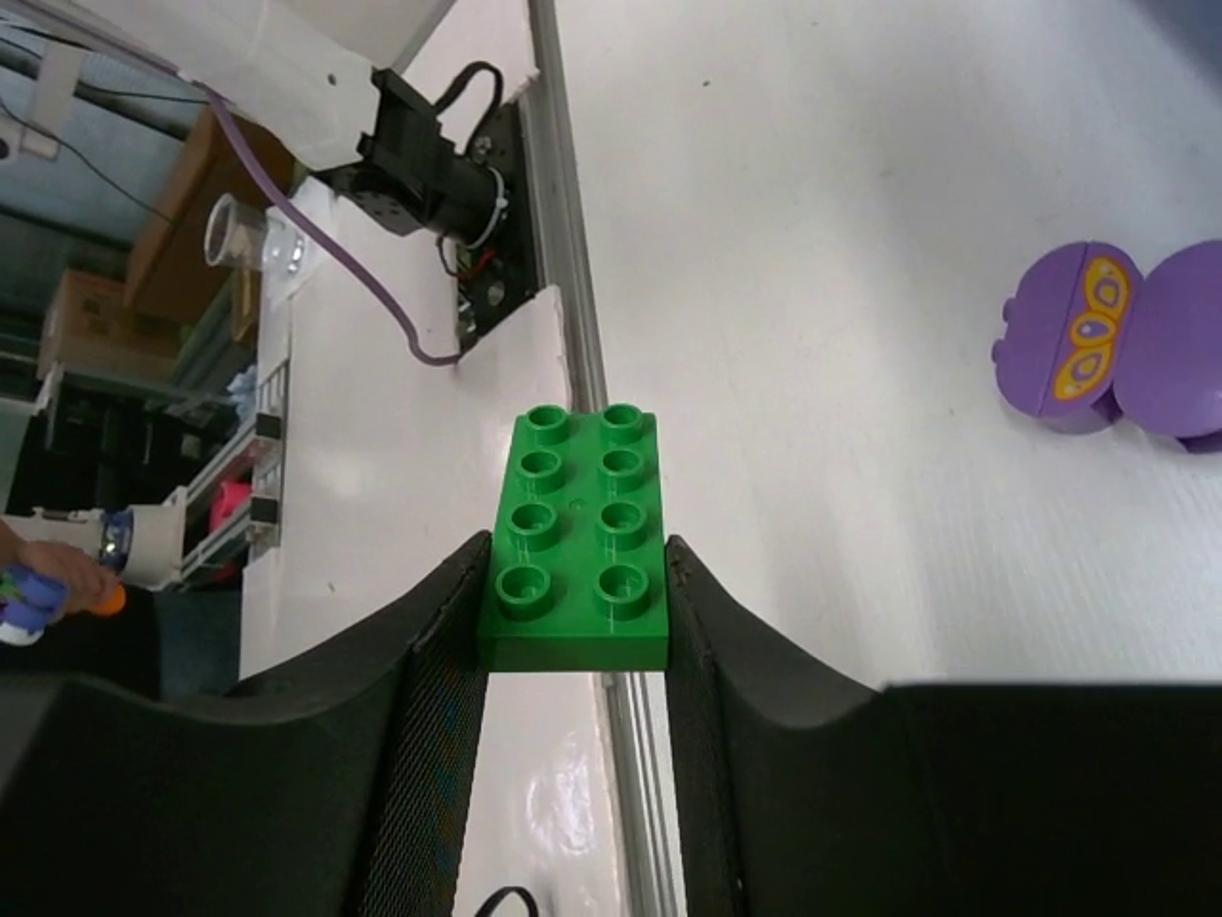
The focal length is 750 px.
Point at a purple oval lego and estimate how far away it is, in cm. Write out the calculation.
Position in the image: (1169, 373)
Edges: (1168, 258), (1168, 436)
Apparent size = 436 - 258 = 178 px
Actual size ≈ 5.8 cm
Distance from the camera = focal length × actual size / apparent size = 750 × 5.8 / 178 = 24.4 cm
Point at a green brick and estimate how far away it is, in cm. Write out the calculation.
Position in the image: (575, 597)
Edges: (495, 538), (663, 538)
Apparent size = 663 - 495 = 168 px
Actual size ≈ 3.1 cm
Distance from the camera = focal length × actual size / apparent size = 750 × 3.1 / 168 = 13.8 cm
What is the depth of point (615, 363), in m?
0.477
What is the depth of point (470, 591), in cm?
11.9
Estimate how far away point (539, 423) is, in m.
0.168
